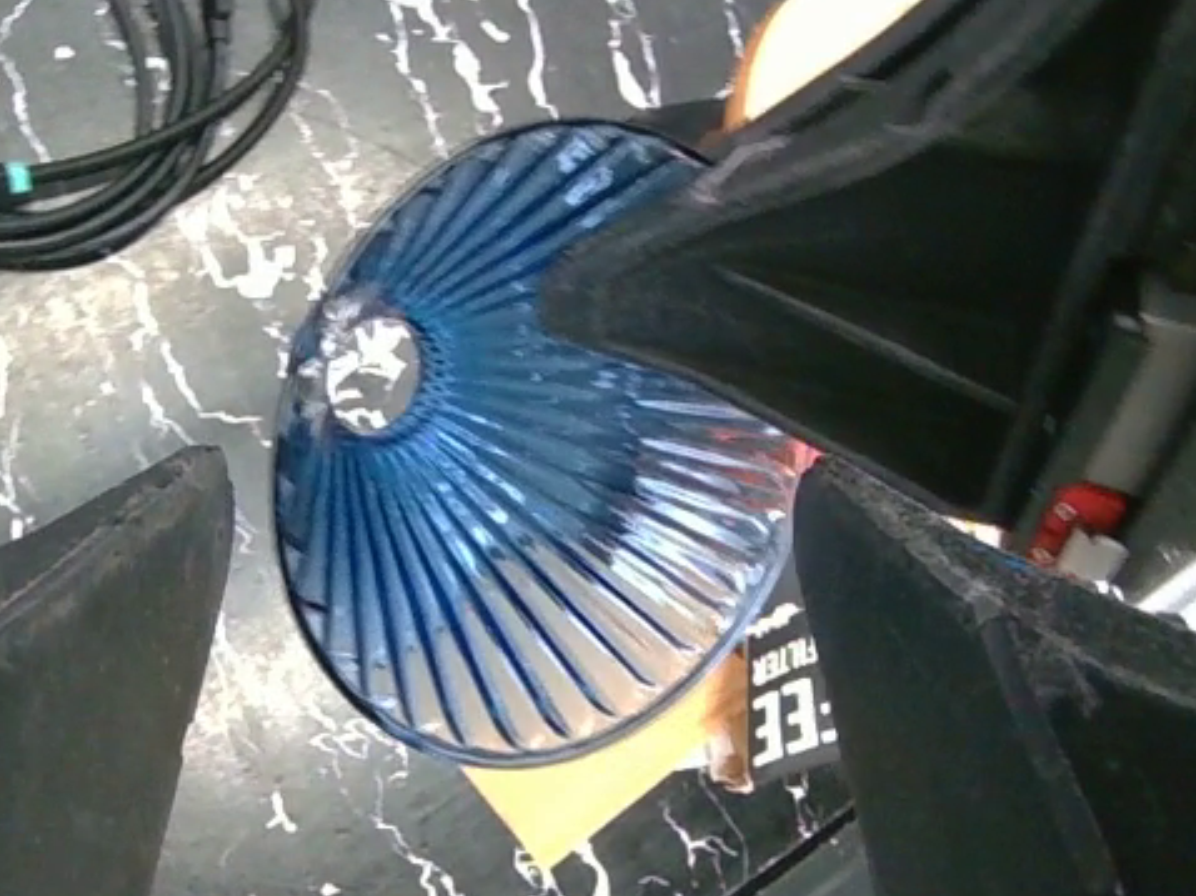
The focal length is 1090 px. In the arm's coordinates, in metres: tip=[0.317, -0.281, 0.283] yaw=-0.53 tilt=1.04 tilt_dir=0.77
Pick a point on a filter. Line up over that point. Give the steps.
Filter: at (534, 496)
Where the gripper would land: (404, 467)
Gap right in the image ≈ 0.021 m
Gap up in the image ≈ -0.005 m
Image right, in the arm's axes = (cos(yaw), sin(yaw)) = (cos(-0.53), sin(-0.53)) = (0.863, -0.506)
Image up, in the arm's axes = (-sin(yaw), cos(yaw)) = (0.506, 0.863)
Move = gap right * image right + gap up * image up = 0.021 * (0.863, -0.506) + (-0.005) * (0.506, 0.863) = (0.016, -0.015) m
New position = tip + move = (0.317, -0.281) + (0.016, -0.015) = (0.333, -0.296) m
Distance to move = sqrt(0.016^2 + (-0.015)^2) = 0.022 m
Already lined up (within 0.02 m)? 0.022 >= 0.02, so no
